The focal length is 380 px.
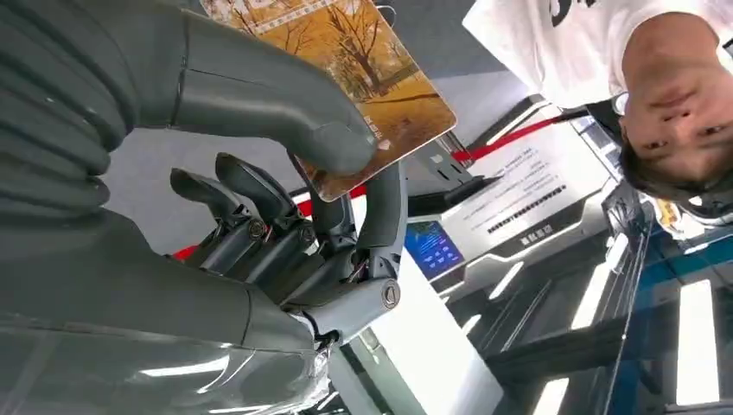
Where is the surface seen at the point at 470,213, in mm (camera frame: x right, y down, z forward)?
(2127, 71, 7673)

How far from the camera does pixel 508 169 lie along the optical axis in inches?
280.76

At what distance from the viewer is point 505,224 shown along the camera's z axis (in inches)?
290.70

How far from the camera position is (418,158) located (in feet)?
4.081

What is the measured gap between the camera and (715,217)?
4.912 feet

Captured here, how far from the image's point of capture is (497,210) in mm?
7399

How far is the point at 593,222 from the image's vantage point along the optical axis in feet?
21.680

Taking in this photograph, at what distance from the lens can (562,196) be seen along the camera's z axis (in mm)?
6772

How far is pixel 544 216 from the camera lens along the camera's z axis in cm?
698.3

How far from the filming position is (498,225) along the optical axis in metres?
7.453

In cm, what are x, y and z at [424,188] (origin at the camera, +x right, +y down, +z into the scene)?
(18.9, -7.1, 122.4)
